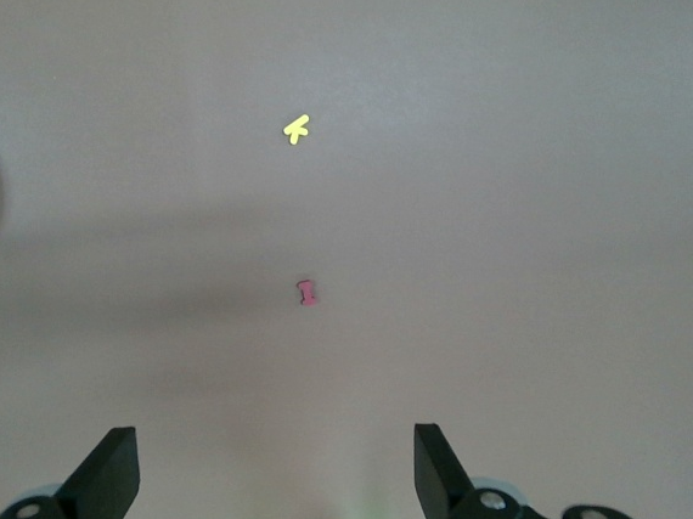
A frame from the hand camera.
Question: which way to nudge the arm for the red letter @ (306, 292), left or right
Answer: Right

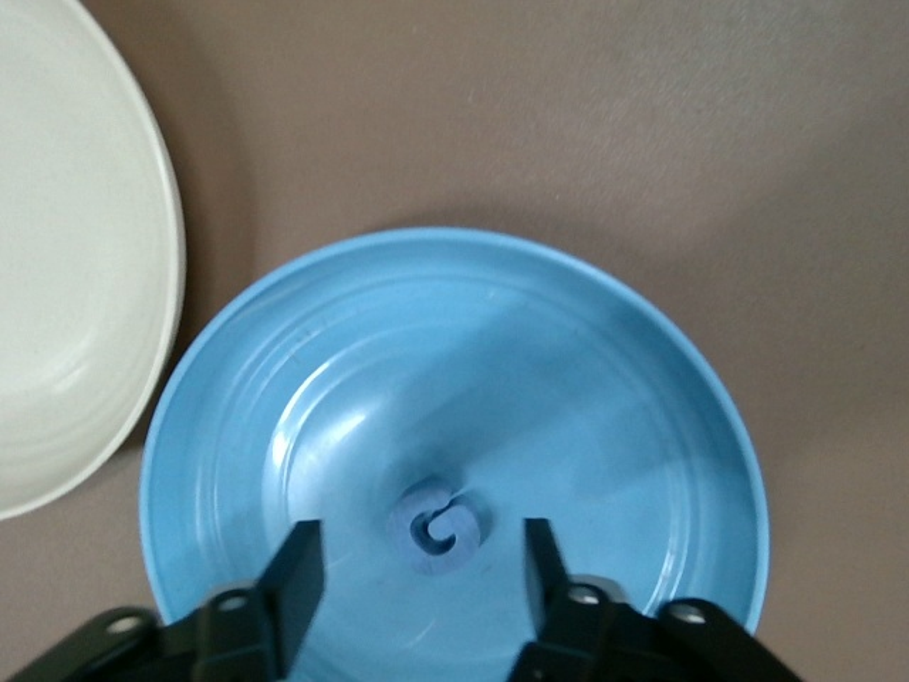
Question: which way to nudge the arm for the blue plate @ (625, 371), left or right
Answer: Right

